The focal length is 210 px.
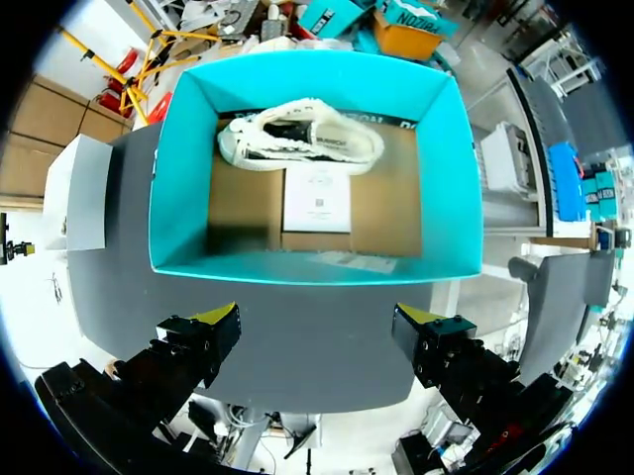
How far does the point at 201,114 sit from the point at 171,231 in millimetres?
200

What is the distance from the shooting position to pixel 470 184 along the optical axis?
0.214 m

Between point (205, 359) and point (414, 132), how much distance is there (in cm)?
43.5

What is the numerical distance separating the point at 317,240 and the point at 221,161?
22.6 cm

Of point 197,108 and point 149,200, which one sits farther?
point 149,200

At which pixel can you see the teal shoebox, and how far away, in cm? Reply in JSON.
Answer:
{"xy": [178, 178], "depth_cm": 24.0}

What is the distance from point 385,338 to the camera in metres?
0.356

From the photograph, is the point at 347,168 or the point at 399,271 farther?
the point at 347,168

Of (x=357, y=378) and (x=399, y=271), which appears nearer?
(x=399, y=271)

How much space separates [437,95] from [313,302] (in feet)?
1.341

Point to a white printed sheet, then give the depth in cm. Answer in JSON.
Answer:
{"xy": [317, 202], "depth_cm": 34.4}

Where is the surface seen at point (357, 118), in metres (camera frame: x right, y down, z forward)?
(0.068, -0.210, 0.331)

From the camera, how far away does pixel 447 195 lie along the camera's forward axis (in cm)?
26.7

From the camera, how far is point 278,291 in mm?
350

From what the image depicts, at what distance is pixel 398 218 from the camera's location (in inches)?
13.51

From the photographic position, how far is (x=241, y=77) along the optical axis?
0.757ft

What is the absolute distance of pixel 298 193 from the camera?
34.3 cm

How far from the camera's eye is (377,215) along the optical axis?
344 mm

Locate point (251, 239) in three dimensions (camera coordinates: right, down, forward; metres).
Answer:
(-0.115, 0.008, 0.342)
